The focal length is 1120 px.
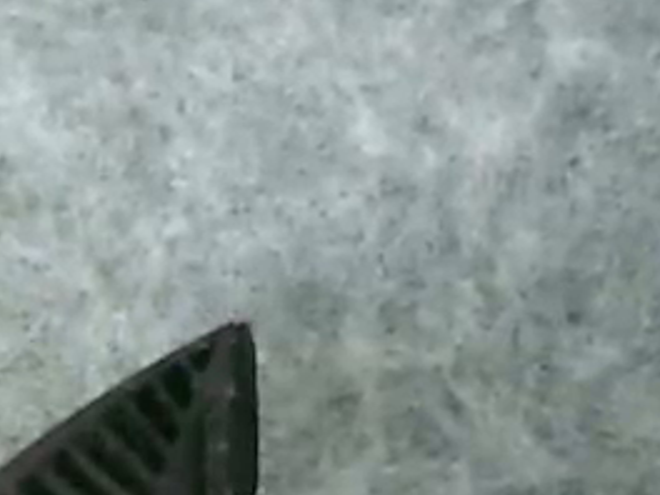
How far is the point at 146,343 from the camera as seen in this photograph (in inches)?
5.17

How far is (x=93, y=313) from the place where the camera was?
0.130 metres

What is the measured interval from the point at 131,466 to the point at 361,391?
37mm

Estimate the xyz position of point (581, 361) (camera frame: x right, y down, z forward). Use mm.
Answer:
(30, 13, 135)

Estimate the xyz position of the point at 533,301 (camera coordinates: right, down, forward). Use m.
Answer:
(0.024, 0.006, 0.133)

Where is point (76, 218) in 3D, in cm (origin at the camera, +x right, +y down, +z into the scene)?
(-2.9, -0.3, 12.8)

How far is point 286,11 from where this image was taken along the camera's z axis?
12.6 centimetres

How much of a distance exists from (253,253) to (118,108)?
0.89 inches

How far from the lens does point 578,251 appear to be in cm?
13.3

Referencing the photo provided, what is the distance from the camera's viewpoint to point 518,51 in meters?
0.129

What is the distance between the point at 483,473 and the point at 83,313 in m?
0.051

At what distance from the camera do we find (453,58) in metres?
0.128

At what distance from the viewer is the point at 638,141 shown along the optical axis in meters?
0.131

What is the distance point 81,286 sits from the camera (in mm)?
130

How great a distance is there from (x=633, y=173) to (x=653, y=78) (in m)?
0.011

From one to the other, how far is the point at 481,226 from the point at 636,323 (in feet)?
0.073

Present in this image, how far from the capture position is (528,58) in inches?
5.07

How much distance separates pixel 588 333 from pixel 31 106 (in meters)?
0.070
